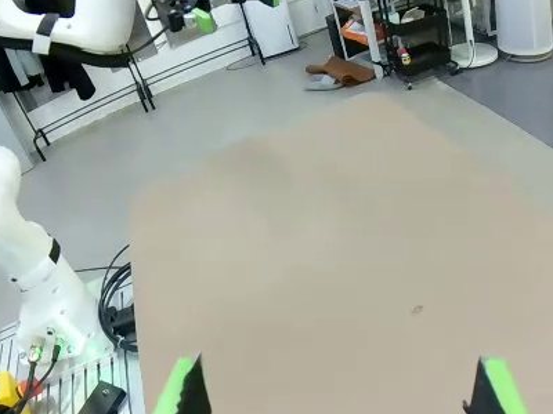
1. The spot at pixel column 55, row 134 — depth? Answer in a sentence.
From where the picture was taken, the spot at pixel column 55, row 134 is about 398.5 centimetres away.
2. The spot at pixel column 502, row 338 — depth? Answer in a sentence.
From where the picture was taken, the spot at pixel column 502, row 338 is about 49.5 centimetres away.
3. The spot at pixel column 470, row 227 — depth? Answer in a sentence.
From where the picture was taken, the spot at pixel column 470, row 227 is about 64.7 centimetres away.
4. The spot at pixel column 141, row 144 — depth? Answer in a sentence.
From where the picture was taken, the spot at pixel column 141, row 144 is about 340.7 centimetres away.
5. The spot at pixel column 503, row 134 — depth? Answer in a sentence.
From where the picture was taken, the spot at pixel column 503, row 134 is about 229.3 centimetres away.
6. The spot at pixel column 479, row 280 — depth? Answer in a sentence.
From where the picture was taken, the spot at pixel column 479, row 280 is about 56.9 centimetres away.
